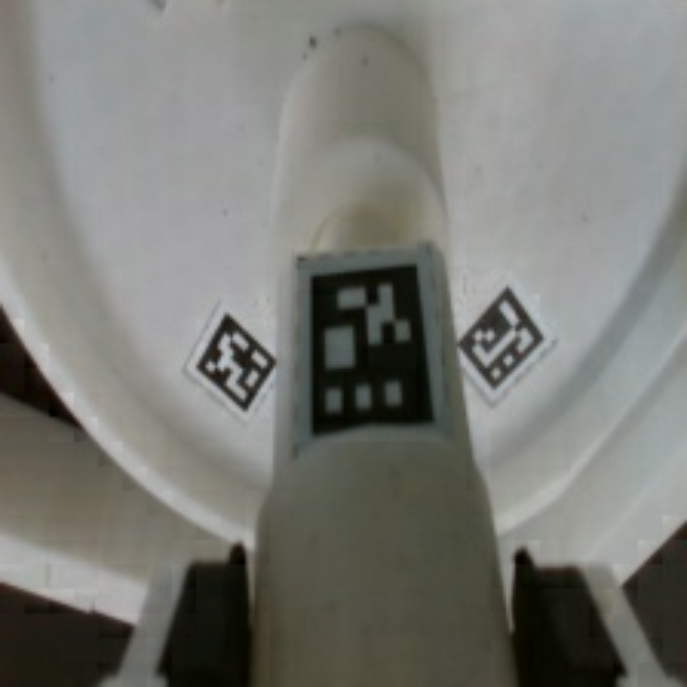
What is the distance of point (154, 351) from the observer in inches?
6.52

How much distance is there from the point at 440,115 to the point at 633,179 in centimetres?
5.5

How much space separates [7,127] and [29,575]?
96 millimetres

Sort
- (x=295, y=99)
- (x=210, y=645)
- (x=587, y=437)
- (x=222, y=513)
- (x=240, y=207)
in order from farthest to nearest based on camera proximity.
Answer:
1. (x=222, y=513)
2. (x=587, y=437)
3. (x=240, y=207)
4. (x=295, y=99)
5. (x=210, y=645)

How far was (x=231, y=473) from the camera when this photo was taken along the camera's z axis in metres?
0.191

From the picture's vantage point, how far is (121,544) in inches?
7.00

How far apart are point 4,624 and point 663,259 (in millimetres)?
320

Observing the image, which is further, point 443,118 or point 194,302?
point 194,302

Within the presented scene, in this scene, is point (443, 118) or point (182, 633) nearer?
point (182, 633)

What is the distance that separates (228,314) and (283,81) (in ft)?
0.173

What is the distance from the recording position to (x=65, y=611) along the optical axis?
0.255 m

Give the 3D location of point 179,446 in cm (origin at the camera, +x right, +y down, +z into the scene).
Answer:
(-6.3, 2.3, 18.1)

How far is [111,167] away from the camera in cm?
13.5

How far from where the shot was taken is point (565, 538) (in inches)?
6.85

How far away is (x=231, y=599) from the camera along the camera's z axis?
76 millimetres

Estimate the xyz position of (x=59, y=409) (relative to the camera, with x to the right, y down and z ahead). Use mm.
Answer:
(-107, 15, 181)

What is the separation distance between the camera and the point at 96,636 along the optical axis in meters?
0.266

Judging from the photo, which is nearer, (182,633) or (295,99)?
(182,633)

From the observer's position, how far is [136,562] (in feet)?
0.588

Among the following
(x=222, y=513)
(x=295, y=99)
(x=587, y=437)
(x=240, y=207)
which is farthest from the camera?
(x=222, y=513)

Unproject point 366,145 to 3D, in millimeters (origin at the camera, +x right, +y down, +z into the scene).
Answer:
(4, -23, 104)

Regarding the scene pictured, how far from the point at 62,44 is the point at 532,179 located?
0.123 m

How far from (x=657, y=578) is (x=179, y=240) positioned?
0.748 feet
